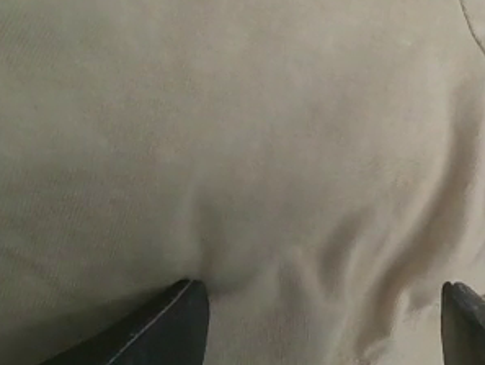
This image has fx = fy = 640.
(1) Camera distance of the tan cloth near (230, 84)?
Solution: 5.7 inches
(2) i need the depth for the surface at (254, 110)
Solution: 5.9 inches
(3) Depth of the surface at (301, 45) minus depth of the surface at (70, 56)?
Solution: 1.2 inches
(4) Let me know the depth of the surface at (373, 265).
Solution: 7.4 inches
